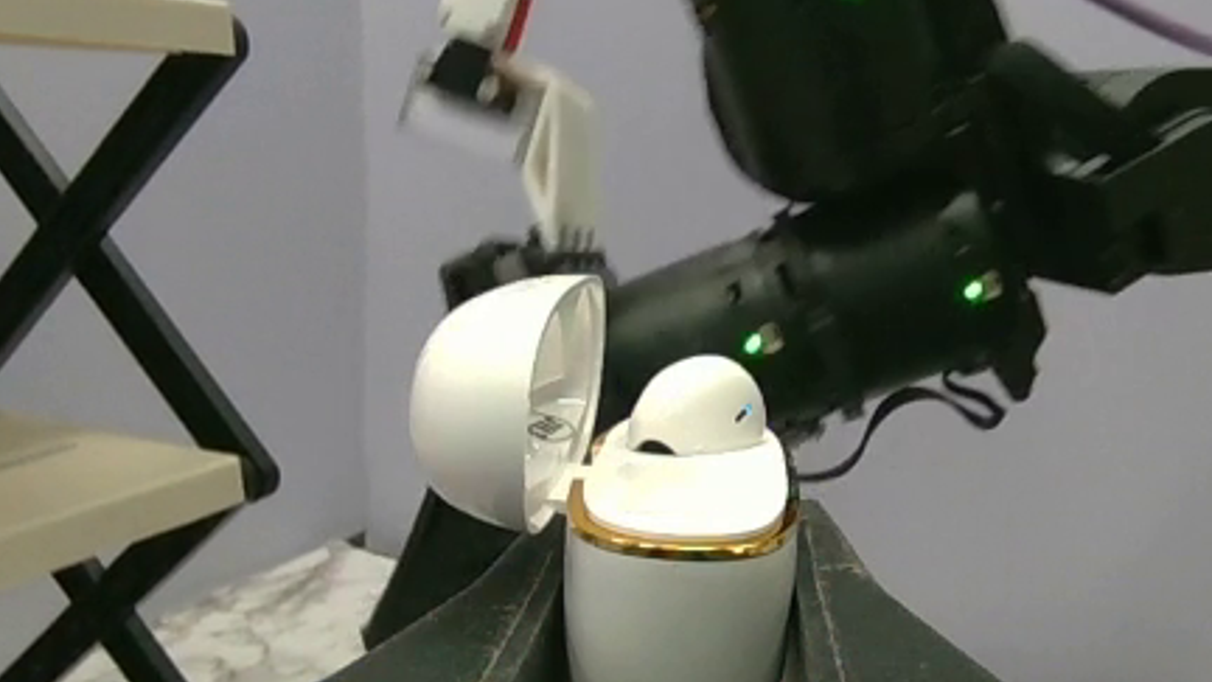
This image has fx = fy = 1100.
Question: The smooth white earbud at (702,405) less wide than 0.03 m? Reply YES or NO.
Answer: YES

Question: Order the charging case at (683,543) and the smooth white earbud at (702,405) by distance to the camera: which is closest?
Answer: charging case

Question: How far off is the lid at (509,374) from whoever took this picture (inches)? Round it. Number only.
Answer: 5

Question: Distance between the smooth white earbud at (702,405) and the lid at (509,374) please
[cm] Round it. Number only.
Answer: 2

